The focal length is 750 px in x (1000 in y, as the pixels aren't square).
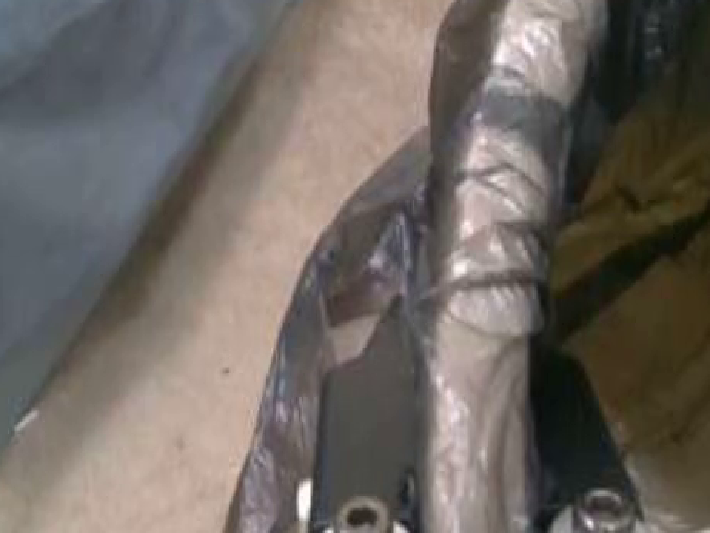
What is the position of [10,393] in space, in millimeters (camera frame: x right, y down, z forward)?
(-305, 85, 664)

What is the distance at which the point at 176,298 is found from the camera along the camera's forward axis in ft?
2.48

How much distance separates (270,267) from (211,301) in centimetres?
6.3

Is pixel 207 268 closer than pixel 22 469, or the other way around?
pixel 22 469

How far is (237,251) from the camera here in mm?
780

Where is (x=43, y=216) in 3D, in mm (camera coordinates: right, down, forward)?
(-227, -27, 553)

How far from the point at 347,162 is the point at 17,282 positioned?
390mm

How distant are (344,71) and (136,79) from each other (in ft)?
1.19

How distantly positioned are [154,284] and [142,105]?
17.3cm

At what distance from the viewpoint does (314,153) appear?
85.6cm

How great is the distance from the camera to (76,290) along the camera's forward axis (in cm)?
59.2

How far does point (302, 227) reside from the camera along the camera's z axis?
796 mm

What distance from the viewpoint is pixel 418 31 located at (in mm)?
987

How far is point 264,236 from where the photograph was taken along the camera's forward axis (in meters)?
0.79

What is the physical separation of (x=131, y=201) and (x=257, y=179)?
0.720 feet

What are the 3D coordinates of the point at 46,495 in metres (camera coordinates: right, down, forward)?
(-0.268, 0.150, 0.652)

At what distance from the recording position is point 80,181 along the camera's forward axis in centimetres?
58.1

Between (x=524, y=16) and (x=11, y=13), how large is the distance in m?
0.48

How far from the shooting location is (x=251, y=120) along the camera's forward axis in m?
0.90
